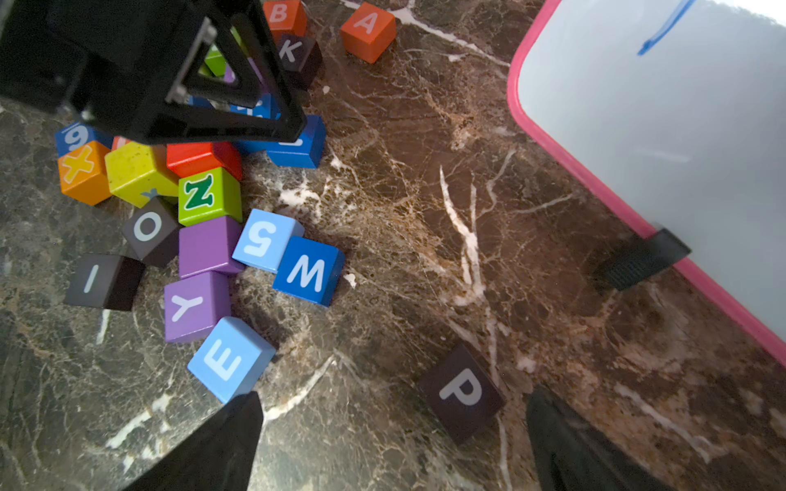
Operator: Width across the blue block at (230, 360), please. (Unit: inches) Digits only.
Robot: 1.3
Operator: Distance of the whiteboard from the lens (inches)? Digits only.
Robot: 4.4
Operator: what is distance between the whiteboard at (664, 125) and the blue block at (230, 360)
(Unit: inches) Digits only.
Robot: 8.6
